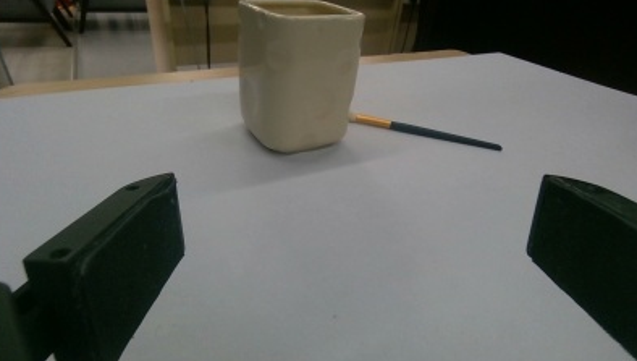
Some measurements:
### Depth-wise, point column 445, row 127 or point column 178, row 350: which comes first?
Point column 178, row 350 is closer.

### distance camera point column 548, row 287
Maybe 204mm.

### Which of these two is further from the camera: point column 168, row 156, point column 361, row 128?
I think point column 361, row 128.

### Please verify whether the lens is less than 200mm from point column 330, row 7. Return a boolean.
False

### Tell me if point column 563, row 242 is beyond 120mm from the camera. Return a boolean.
False

